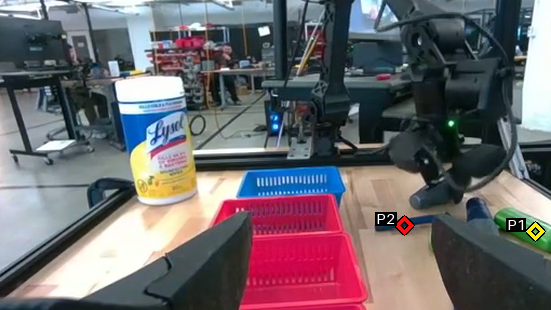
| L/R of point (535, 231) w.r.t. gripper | right |
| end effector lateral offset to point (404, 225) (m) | right by 0.098 |
